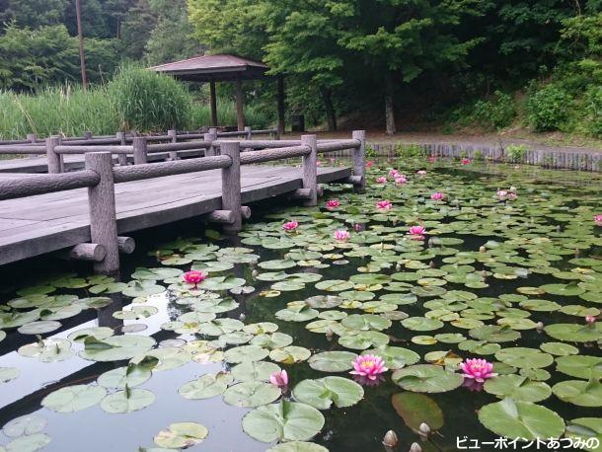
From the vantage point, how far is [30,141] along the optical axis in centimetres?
816

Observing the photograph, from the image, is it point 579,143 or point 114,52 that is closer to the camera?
point 579,143

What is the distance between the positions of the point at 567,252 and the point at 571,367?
1643 millimetres

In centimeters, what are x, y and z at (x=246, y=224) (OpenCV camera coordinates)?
(-45, -1, 465)

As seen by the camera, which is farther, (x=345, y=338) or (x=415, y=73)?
(x=415, y=73)

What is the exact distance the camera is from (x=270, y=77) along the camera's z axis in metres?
15.8

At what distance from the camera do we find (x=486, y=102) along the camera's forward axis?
42.3ft

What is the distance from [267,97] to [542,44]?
32.1 feet

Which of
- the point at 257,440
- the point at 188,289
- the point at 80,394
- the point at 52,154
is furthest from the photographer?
the point at 52,154

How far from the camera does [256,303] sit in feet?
8.95

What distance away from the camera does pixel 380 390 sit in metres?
1.86

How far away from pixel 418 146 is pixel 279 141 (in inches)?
196

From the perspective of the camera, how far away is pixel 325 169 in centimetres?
632

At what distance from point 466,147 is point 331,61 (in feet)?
13.4

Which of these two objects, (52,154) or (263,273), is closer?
(263,273)

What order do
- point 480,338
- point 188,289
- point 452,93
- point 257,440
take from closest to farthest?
point 257,440, point 480,338, point 188,289, point 452,93

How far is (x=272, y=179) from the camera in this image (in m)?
5.36

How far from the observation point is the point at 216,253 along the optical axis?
363 centimetres

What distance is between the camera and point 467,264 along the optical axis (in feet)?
10.5

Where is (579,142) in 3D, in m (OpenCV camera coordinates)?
(4.65, -1.39, 9.37)

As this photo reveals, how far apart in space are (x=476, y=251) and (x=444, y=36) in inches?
423

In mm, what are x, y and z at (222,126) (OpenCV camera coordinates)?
(-2006, -2536, 14352)

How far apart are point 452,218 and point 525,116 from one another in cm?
824
